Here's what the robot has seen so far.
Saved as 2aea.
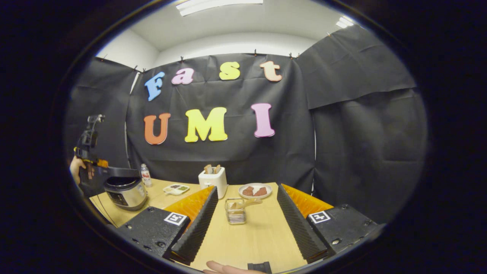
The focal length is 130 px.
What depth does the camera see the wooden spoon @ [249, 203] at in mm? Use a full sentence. The wooden spoon @ [249, 203] lies at roughly 346 mm from the camera.
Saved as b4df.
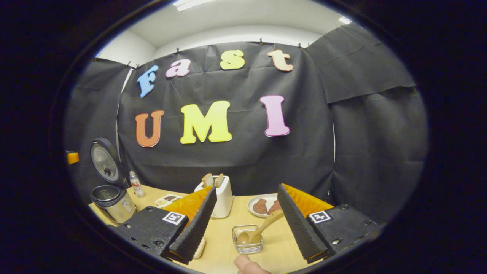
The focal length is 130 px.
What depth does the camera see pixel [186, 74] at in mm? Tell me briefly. From the lens, pixel [186, 74] is about 765 mm away.
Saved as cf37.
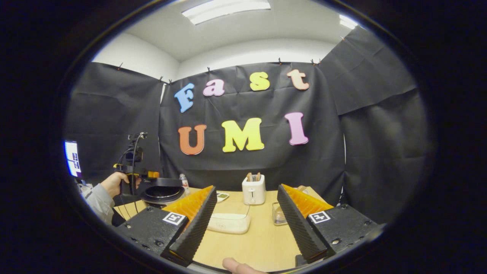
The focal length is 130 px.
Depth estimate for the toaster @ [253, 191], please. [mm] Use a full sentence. Seen from the camera, the toaster @ [253, 191] lies at a depth of 634 mm.
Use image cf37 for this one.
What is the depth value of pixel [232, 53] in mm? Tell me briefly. The camera's distance to pixel [232, 53] comes out to 1335 mm.
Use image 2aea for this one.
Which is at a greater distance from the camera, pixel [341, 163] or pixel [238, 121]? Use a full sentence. Between pixel [341, 163] and pixel [238, 121], the object deeper in the scene is pixel [238, 121].
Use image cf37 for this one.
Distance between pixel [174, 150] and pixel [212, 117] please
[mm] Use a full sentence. Measured in 3D, the distance from pixel [174, 150] to pixel [212, 117] is 544 mm.
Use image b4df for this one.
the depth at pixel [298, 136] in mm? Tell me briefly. The camera's distance to pixel [298, 136] comes out to 749 mm.
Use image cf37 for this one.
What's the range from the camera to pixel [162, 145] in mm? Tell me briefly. The distance between the lens and pixel [162, 145] is 1090 mm.
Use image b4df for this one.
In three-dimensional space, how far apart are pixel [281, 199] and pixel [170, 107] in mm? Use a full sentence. In the real scene, pixel [281, 199] and pixel [170, 107] are separated by 925 mm, point to point.
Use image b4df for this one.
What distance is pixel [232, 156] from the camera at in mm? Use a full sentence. Seen from the camera, pixel [232, 156] lies at a depth of 745 mm.
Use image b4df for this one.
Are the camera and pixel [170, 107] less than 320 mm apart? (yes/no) No.
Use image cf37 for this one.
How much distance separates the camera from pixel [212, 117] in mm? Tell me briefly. The camera sees pixel [212, 117] at a depth of 1094 mm.
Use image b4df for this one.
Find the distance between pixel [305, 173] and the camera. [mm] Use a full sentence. Seen from the camera, pixel [305, 173] lies at a depth of 734 mm.
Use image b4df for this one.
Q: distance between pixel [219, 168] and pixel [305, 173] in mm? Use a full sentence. A straight line from pixel [219, 168] to pixel [305, 173] would be 577 mm long.
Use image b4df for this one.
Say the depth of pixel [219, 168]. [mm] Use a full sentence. Seen from the camera, pixel [219, 168] lies at a depth of 737 mm.
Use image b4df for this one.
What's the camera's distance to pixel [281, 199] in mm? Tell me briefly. Pixel [281, 199] is at a depth of 128 mm.
